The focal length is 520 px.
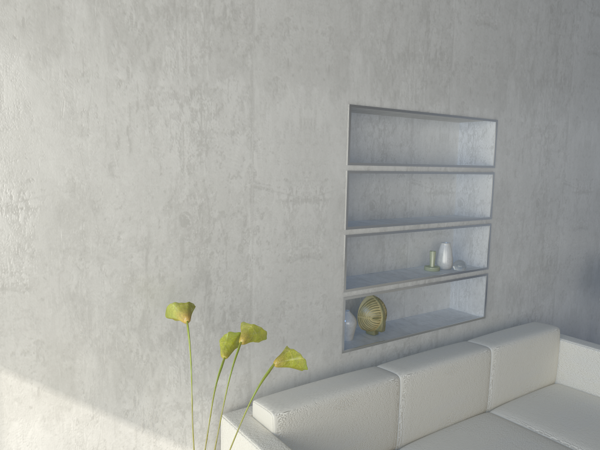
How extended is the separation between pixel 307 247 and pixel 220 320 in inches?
16.7

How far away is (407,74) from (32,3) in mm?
1386

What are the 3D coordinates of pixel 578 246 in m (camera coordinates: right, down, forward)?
(1.66, 0.13, 3.09)

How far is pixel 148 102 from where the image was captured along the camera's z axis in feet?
5.08

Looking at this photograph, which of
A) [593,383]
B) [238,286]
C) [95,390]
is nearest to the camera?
[95,390]

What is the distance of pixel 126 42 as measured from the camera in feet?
4.90

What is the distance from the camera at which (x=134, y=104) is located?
1526 millimetres

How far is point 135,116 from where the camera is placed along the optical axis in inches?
60.3

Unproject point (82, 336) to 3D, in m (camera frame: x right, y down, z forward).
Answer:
(-0.63, 0.32, 1.51)

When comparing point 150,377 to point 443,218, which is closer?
point 150,377

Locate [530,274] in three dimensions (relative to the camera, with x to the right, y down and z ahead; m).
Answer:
(1.25, 0.27, 2.82)

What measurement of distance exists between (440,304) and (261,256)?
131 cm

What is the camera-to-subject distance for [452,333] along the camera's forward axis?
2.49 meters

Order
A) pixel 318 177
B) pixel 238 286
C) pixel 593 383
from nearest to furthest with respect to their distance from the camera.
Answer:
pixel 238 286, pixel 318 177, pixel 593 383

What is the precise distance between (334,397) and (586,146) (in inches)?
87.9

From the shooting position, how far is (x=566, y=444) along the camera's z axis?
2048 mm

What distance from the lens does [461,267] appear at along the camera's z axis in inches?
99.4

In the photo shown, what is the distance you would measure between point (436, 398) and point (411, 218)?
0.83m

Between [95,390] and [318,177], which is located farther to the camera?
[318,177]

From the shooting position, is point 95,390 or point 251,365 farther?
point 251,365

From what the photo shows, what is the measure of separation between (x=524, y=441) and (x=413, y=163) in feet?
4.23

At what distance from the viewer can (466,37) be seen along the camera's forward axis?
232 cm

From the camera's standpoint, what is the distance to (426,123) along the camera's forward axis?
2.54 metres
